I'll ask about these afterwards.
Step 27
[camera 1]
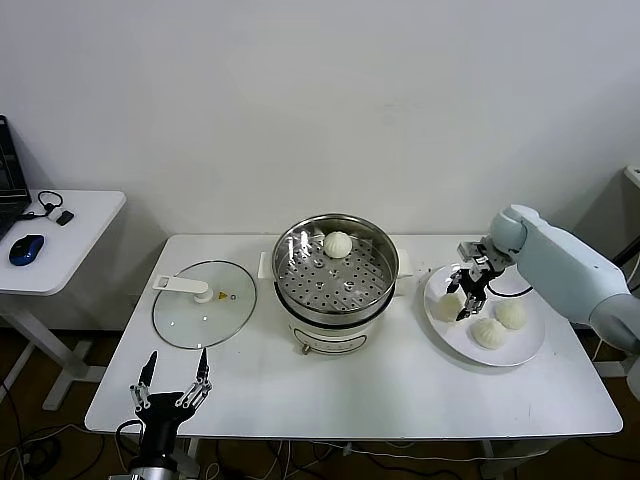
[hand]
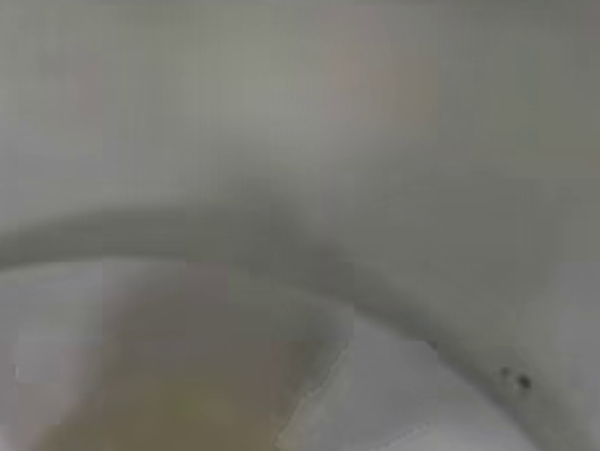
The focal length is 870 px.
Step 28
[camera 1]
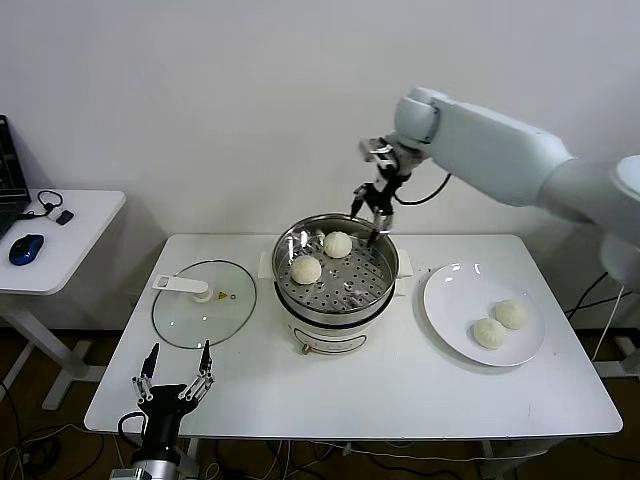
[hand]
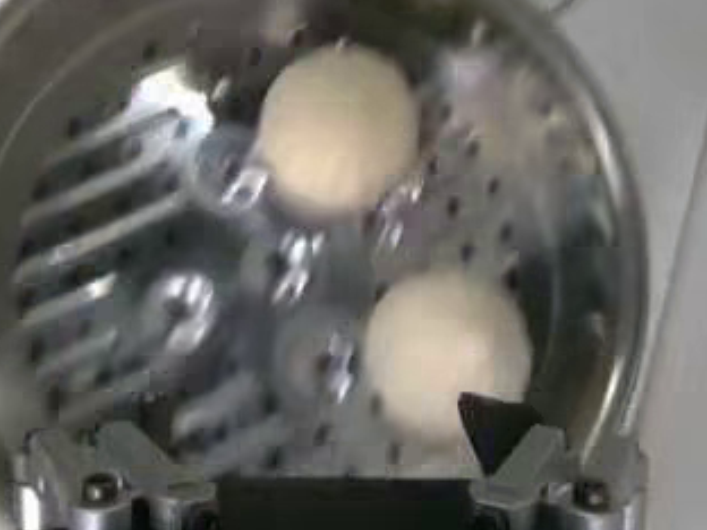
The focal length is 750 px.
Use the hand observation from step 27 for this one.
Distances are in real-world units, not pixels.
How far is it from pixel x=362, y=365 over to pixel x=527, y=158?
94 mm

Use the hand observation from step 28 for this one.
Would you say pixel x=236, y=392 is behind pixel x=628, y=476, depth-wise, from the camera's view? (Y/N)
Y

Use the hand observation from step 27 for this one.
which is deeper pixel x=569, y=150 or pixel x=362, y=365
Pixel x=569, y=150, by depth.

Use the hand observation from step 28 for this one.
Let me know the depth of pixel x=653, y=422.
About 535 mm from the camera.

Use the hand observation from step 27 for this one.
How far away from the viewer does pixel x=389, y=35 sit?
Depth: 307 mm.

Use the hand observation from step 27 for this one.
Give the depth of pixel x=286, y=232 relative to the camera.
About 284 mm.

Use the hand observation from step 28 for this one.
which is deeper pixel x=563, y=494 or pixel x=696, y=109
Pixel x=696, y=109 lies farther out.

